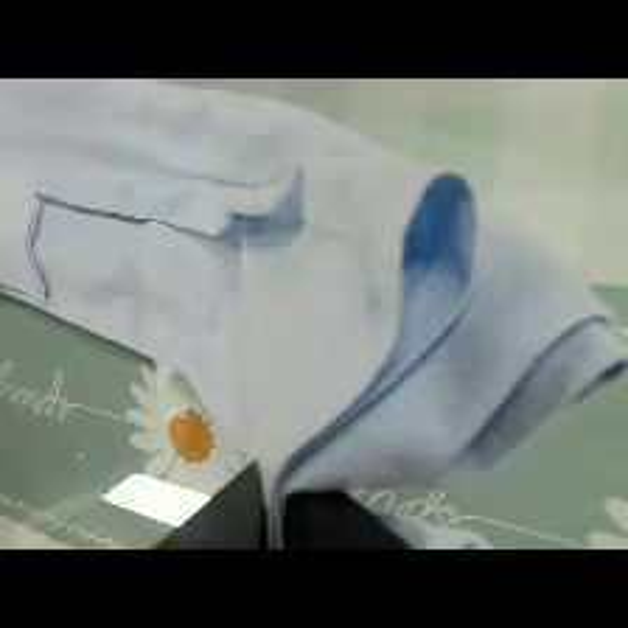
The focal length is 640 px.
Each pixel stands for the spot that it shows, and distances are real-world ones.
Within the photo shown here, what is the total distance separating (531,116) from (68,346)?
350 millimetres

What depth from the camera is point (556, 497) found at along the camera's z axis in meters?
0.335

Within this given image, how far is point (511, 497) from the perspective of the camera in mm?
348

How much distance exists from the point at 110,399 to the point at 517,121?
12.89 inches

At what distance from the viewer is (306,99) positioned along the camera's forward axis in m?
0.353

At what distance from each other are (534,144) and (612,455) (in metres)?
0.155

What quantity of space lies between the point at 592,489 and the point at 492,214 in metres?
0.147

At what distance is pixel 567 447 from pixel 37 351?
383 millimetres

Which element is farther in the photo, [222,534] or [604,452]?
[604,452]

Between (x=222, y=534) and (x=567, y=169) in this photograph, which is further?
(x=567, y=169)

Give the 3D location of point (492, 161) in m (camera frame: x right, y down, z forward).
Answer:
(0.106, -0.091, 0.310)

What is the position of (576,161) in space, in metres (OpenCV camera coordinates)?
(0.137, -0.085, 0.291)

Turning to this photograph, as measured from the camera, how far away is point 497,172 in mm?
310

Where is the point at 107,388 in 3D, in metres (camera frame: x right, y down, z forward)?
(-0.122, 0.029, 0.477)

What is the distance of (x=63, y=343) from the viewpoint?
1.610 feet

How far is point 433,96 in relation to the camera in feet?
1.037

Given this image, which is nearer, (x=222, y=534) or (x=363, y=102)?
(x=222, y=534)

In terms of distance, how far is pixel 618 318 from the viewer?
297 mm

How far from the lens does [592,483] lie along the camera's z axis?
324 millimetres

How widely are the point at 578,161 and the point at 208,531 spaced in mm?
248

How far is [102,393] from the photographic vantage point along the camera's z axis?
482 mm
